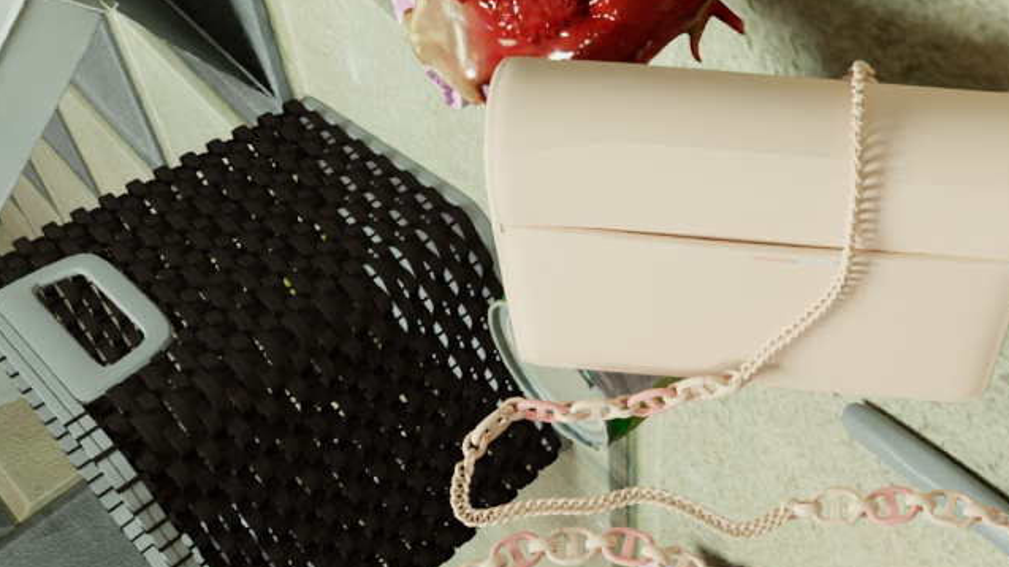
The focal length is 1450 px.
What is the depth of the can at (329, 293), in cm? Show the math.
Opposite edges: (325, 242), (325, 369)
True size ≈ 9.8 cm
Size in pixels = 369 - 242 = 127 px
Distance = focal length × true size / size in pixels = 1450 × 9.8 / 127 = 111.9 cm
